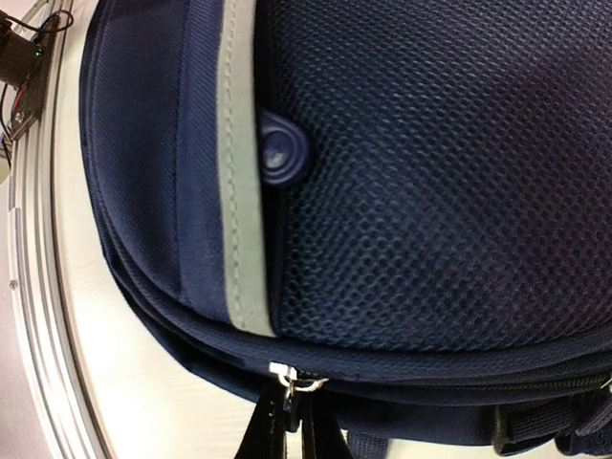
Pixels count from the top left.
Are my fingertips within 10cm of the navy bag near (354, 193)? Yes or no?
Yes
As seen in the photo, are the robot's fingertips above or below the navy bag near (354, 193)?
Below
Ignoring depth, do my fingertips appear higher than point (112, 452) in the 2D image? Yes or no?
Yes
